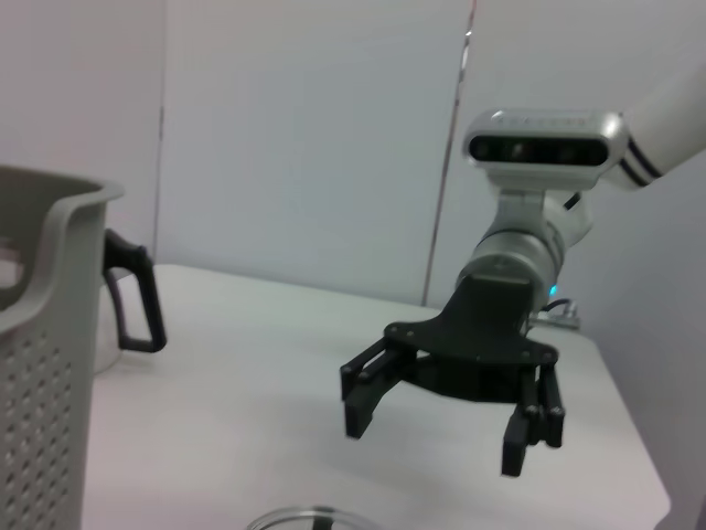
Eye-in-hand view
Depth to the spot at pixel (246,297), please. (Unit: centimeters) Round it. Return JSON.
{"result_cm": 83}

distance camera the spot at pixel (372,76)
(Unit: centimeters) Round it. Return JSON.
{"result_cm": 86}

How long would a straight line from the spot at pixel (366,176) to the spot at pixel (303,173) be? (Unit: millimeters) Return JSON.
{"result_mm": 85}

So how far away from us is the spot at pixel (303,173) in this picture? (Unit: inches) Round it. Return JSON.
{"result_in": 35}

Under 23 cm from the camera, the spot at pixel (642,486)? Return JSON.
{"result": false}

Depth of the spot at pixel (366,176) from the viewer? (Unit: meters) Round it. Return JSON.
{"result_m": 0.89}

